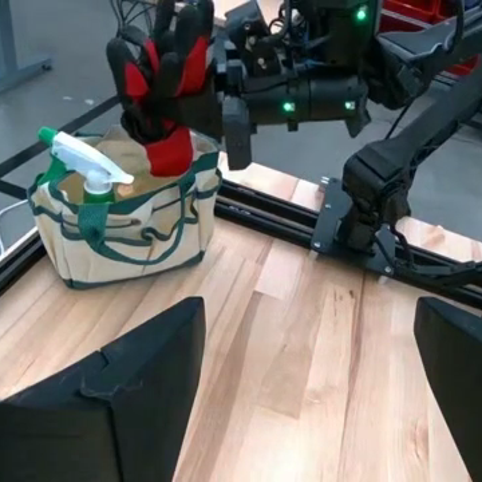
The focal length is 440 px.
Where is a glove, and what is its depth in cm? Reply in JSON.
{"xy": [162, 74], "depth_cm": 38.4}
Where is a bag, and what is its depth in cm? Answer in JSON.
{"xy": [135, 236], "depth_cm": 44.3}
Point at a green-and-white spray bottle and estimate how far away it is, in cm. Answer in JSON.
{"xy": [79, 155], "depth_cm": 41.6}
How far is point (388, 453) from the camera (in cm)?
43.6
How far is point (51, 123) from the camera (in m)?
2.31
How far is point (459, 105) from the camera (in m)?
0.54
